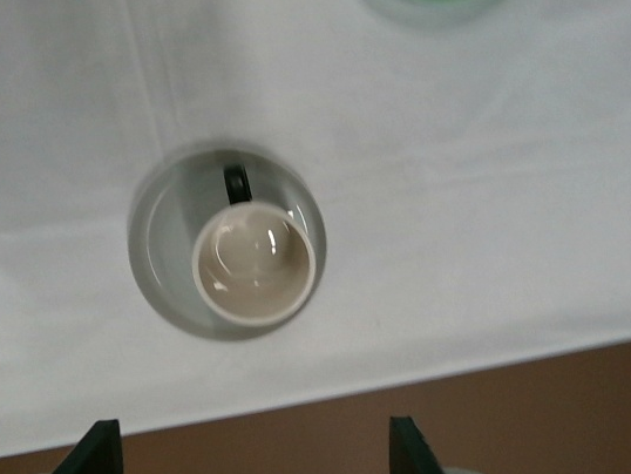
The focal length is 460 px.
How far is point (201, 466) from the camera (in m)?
0.49
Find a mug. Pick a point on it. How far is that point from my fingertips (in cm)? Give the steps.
Where the fingertips would meet: pixel (255, 425), depth ~ 16.4 cm
Mug: pixel (255, 264), depth ~ 43.8 cm
Forward = object depth - fingertip depth = 43.8 - 16.4 = 27.4 cm
Right of the fingertips ~ -1.9 cm
Down from the fingertips ~ -5.5 cm
Distance = sqrt(forward**2 + right**2 + down**2) = sqrt(27.4**2 + (-1.9)**2 + (-5.5)**2) = 28.0 cm
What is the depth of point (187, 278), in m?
0.44
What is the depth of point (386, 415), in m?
0.49
